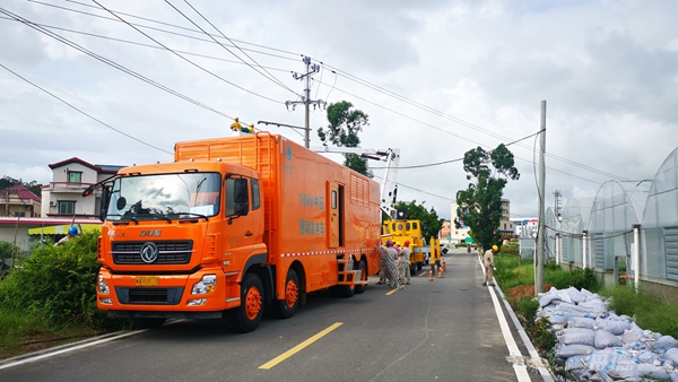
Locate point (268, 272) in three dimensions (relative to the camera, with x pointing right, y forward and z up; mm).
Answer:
(-1339, 10000, -1553)

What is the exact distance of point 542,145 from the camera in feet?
49.3

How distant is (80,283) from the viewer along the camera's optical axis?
30.6 feet

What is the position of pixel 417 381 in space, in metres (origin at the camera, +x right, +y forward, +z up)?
(0.91, 6.08, -2.20)

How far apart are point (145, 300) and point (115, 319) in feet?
5.54

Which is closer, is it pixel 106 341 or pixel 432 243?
pixel 106 341

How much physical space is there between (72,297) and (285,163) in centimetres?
455

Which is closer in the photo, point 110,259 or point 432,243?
point 110,259

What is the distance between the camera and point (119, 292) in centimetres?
836

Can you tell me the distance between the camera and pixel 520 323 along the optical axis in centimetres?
1062

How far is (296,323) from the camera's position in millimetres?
10227

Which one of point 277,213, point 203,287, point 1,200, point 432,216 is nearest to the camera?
point 203,287

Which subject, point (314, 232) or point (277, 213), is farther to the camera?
point (314, 232)

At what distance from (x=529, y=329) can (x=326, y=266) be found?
4950 mm

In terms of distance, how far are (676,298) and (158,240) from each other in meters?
9.29

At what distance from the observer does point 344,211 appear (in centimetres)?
1454

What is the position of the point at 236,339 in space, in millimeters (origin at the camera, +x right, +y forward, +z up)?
(-1653, 8523, -2401)

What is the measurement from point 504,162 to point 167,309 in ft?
143

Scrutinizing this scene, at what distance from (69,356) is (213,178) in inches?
129

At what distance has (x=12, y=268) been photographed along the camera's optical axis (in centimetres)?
1007

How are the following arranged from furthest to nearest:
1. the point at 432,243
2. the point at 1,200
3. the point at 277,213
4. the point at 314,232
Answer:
1. the point at 1,200
2. the point at 432,243
3. the point at 314,232
4. the point at 277,213

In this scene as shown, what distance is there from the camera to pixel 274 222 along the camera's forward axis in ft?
33.7

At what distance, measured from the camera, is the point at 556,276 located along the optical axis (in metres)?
16.9
